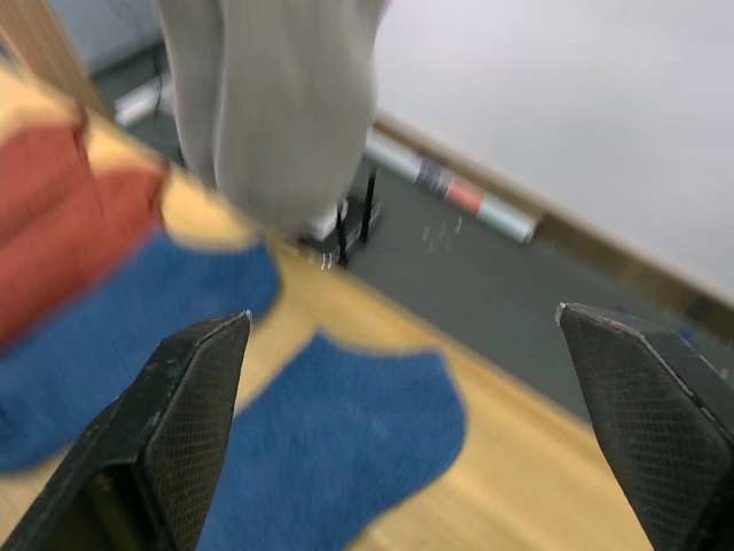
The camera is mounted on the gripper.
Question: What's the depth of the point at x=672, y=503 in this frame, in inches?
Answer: approximately 2.6in

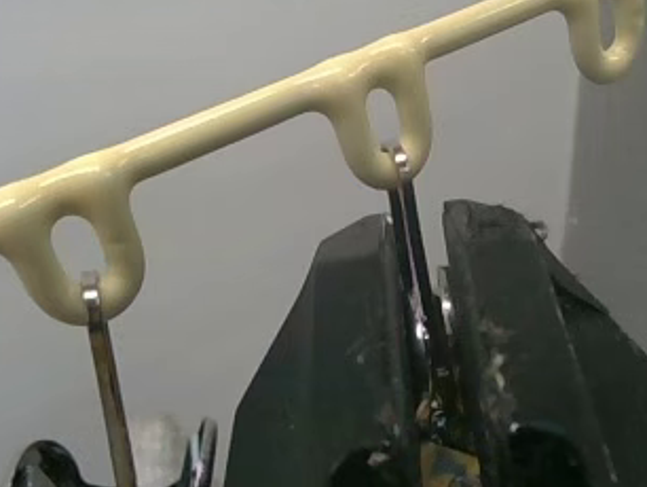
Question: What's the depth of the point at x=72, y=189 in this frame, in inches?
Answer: approximately 4.0in

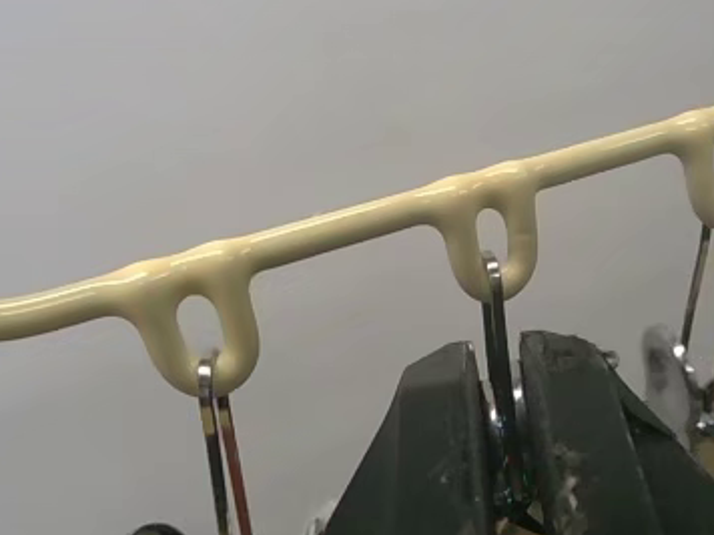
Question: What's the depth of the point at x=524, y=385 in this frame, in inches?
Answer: approximately 3.5in

